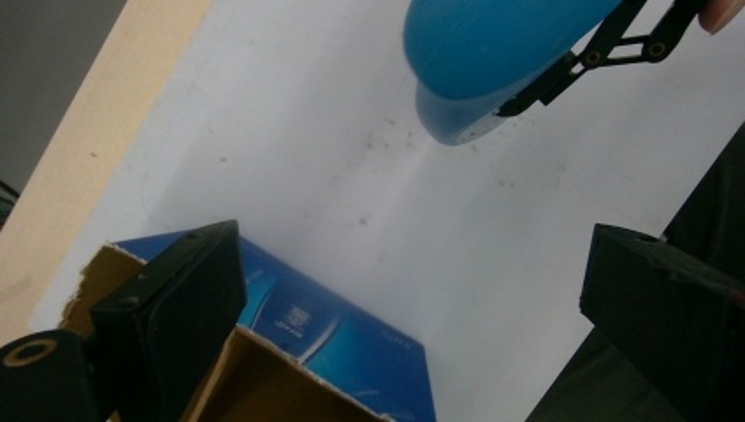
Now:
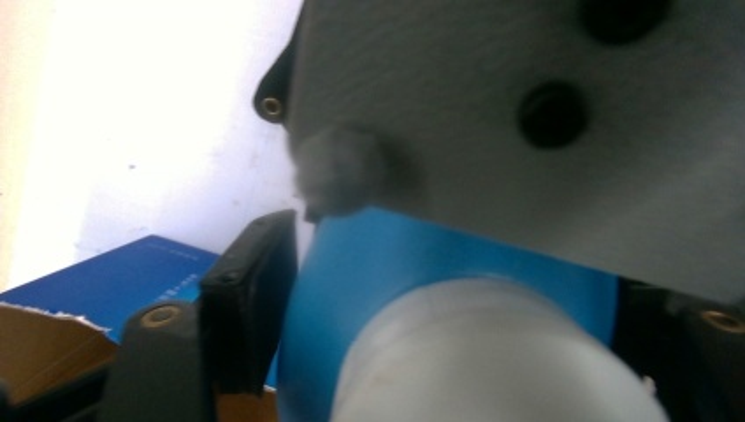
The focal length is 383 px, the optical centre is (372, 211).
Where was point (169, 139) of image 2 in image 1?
[264, 144]
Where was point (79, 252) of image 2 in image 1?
[150, 224]
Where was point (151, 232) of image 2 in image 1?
[221, 222]
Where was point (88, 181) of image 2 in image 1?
[180, 163]
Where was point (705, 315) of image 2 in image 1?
out of view
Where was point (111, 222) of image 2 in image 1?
[188, 204]
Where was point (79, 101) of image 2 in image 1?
[197, 92]
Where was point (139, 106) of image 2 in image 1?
[247, 109]
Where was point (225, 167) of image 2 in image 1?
[306, 181]
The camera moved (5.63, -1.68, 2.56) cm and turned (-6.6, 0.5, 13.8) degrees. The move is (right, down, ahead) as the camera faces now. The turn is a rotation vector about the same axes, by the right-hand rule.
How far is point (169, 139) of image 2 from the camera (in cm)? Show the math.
Match in image 1: (264, 144)
Lens distortion: small
Corrected for the turn = (264, 144) rotated by (6.6, -0.5, -13.8) degrees = (239, 127)
Disparity in x = 239 - 169 = 70 px
Pixels from centre = 239 - 372 = -133 px
Depth = (focal length · move right - pixels from centre · move ahead) / disparity = (383 · 5.63 - (-133) · 2.56) / 70 = (2156.29 - (-340.48)) / 70 = 2496.77 / 70 = 35.7 cm
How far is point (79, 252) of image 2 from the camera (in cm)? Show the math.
Match in image 1: (150, 224)
Lens distortion: small
Corrected for the turn = (150, 224) rotated by (6.6, -0.5, -13.8) degrees = (151, 233)
Disparity in x = 151 - 79 = 72 px
Pixels from centre = 151 - 372 = -221 px
Depth = (focal length · move right - pixels from centre · move ahead) / disparity = (383 · 5.63 - (-221) · 2.56) / 72 = (2156.29 - (-565.76)) / 72 = 2722.05 / 72 = 37.8 cm
